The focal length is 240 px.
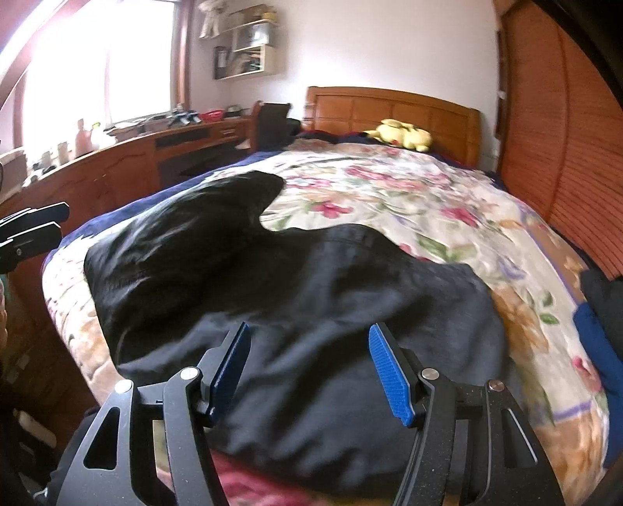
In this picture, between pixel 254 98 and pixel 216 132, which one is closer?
pixel 216 132

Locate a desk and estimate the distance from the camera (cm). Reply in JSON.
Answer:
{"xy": [148, 156], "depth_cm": 100.4}

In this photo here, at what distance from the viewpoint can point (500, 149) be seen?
1.06 metres

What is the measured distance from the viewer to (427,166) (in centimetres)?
114.0

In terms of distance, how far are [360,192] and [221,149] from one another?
1.42 m

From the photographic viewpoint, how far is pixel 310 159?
1065 mm

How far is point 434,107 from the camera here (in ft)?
4.36

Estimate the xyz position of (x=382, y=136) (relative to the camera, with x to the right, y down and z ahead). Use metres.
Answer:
(0.478, -0.843, 1.381)

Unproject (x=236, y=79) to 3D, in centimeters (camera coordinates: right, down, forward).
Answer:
(-67.4, -171.7, 166.8)

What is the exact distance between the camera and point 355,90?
1482 mm

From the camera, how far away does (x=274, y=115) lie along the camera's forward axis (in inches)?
50.92

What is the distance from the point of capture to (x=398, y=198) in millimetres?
615

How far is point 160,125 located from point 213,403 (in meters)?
1.88

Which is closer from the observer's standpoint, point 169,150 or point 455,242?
point 455,242

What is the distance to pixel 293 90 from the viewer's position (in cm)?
167.3

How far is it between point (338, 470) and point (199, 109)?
90.59 inches

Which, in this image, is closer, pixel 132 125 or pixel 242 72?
pixel 132 125

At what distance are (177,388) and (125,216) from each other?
0.69 metres
